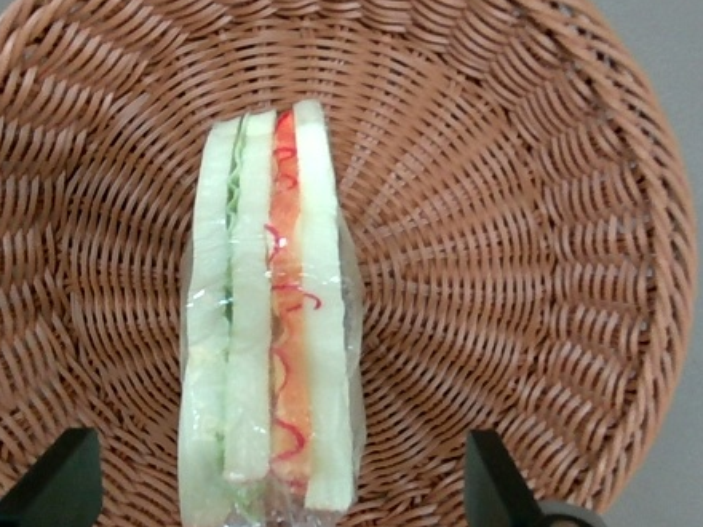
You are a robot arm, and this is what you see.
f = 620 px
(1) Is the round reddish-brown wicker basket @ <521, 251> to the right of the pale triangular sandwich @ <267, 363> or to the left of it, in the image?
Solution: right
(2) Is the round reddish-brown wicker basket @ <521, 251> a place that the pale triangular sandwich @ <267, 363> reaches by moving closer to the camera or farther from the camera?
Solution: farther
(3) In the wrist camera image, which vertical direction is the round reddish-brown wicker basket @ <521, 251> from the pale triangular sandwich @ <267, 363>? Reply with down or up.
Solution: up
